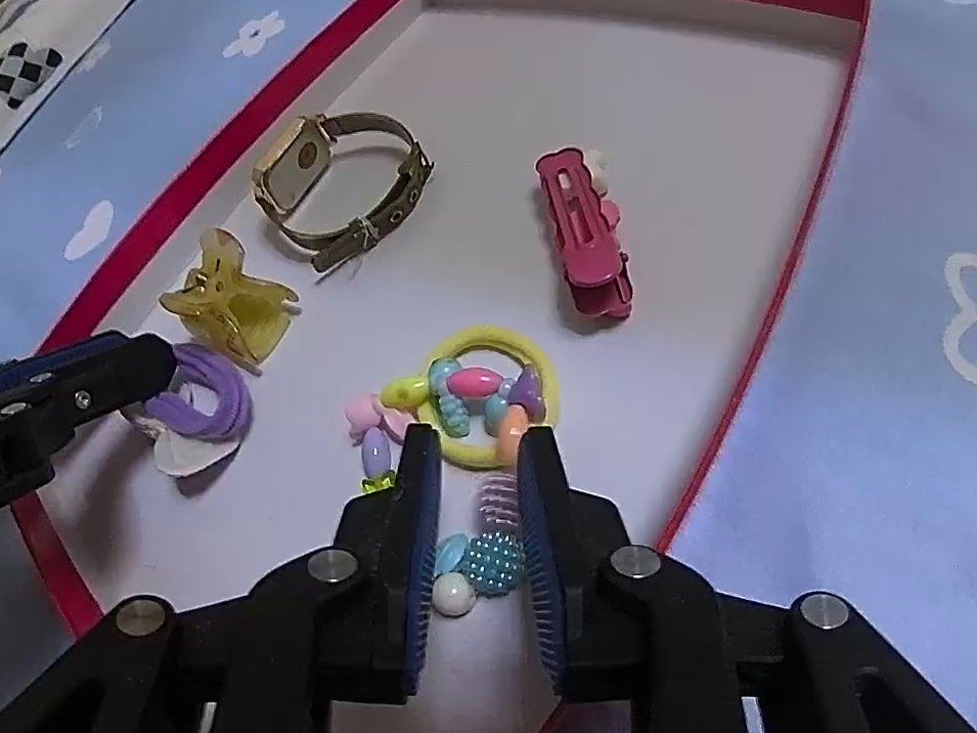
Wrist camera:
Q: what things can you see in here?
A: there's a watch, a yellow claw clip, a pink hair clip, purple and yellow hair ties, a string of colourful beads, and some black gripper parts.
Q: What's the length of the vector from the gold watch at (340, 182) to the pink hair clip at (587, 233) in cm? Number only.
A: 10.8
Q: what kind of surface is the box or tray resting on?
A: it's resting on light blue fabric with white flower and heart shapes on it.
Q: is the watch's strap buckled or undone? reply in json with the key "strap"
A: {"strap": "buckled"}
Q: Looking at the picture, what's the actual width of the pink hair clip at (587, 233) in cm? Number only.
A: 1.8
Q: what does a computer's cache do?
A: it keeps recently or often used data close at hand so the computer can get to it faster.
